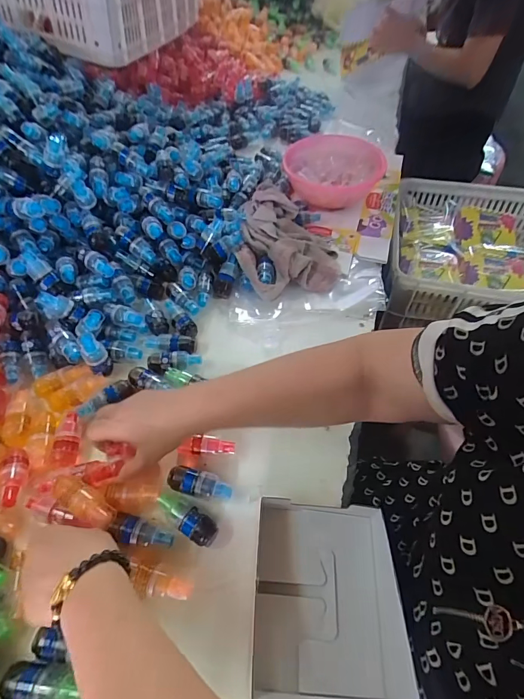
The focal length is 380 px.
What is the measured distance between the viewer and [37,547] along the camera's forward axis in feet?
1.090

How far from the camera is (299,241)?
67.6 cm

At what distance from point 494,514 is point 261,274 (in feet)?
1.593

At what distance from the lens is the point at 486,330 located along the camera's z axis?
0.289m

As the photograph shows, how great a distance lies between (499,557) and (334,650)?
0.665ft

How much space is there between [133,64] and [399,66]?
89.1 cm

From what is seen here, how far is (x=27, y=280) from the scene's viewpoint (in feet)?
1.935

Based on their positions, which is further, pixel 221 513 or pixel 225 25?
pixel 225 25

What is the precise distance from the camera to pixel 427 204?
3.398ft

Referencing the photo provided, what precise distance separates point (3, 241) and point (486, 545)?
73.6 cm

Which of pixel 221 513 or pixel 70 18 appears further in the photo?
pixel 70 18

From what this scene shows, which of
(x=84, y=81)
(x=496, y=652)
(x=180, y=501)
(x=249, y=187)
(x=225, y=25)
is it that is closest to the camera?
(x=496, y=652)

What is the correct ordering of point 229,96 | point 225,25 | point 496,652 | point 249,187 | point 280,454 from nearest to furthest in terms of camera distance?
point 496,652, point 280,454, point 249,187, point 229,96, point 225,25

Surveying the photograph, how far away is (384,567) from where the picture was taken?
1.305ft

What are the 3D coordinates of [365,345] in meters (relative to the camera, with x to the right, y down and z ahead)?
(0.107, -0.004, 0.389)

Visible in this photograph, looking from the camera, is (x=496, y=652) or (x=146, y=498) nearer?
(x=496, y=652)

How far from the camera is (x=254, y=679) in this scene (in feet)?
1.146

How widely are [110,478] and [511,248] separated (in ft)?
3.232

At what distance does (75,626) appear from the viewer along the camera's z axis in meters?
0.266

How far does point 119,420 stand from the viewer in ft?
1.357

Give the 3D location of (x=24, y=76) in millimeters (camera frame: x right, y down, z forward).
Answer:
(-469, -537, 741)

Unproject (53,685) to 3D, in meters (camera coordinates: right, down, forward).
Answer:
(-0.186, 0.300, 0.336)

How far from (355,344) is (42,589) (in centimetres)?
35.6
